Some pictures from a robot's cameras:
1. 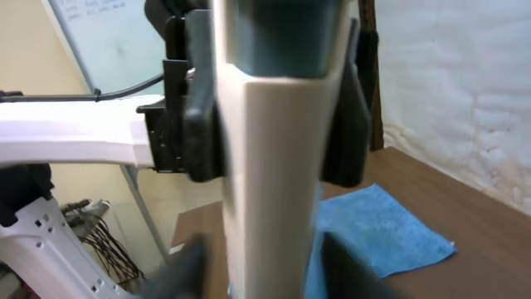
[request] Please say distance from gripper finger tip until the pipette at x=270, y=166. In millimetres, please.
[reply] 47 millimetres
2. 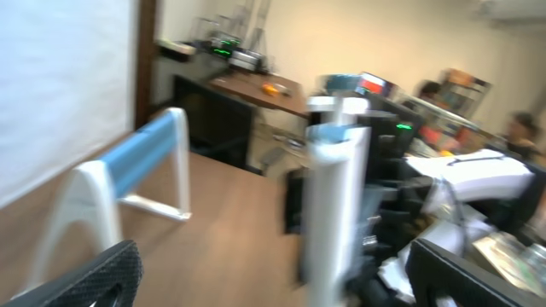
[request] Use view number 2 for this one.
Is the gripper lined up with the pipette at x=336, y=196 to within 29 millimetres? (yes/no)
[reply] no
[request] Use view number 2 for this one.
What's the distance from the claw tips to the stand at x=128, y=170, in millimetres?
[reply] 370 millimetres
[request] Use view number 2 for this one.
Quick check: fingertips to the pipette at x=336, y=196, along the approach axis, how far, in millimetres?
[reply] 63 millimetres
